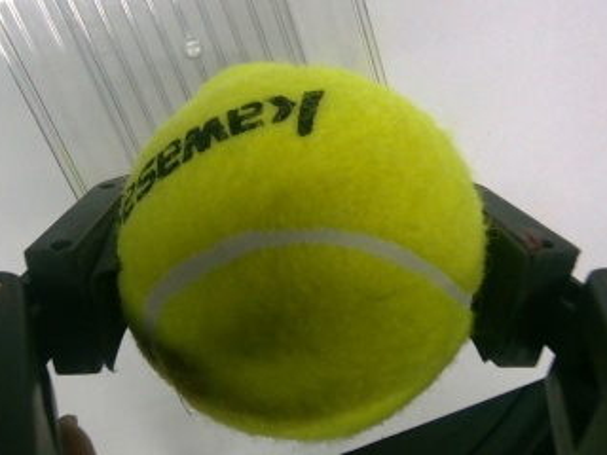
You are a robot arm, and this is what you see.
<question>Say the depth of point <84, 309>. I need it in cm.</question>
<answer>7.2cm</answer>
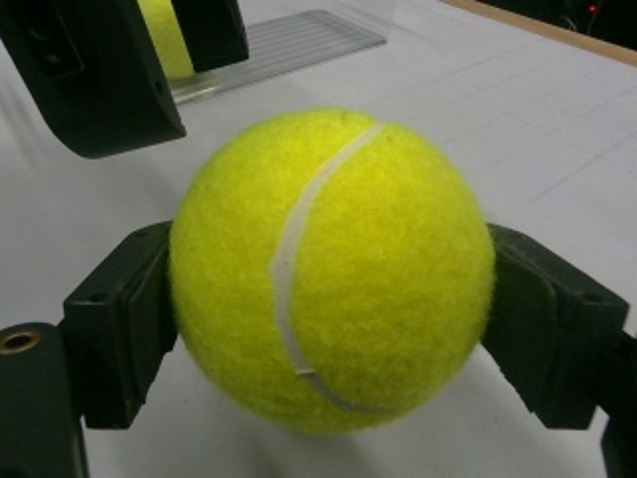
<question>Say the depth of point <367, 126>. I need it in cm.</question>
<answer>6.4cm</answer>
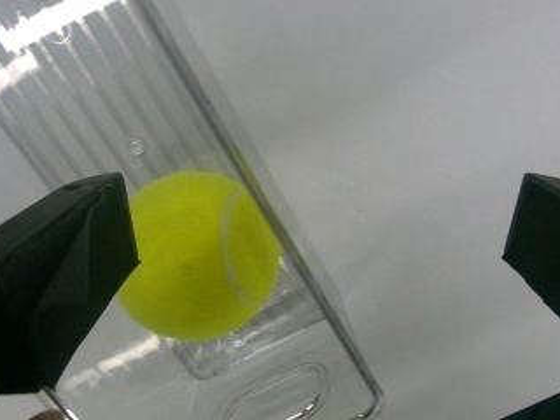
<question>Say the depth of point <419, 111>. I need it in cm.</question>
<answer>18.0cm</answer>
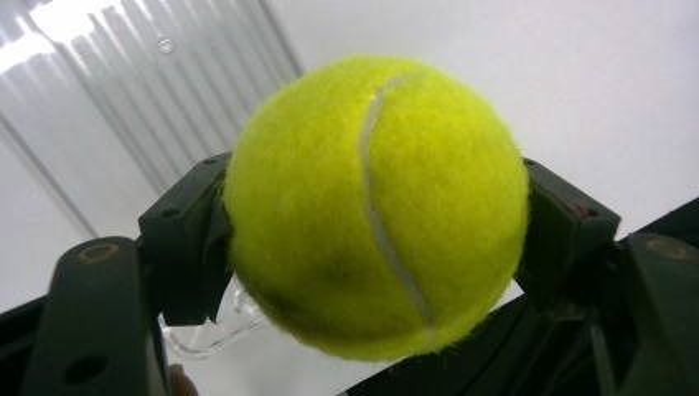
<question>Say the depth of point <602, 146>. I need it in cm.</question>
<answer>24.8cm</answer>
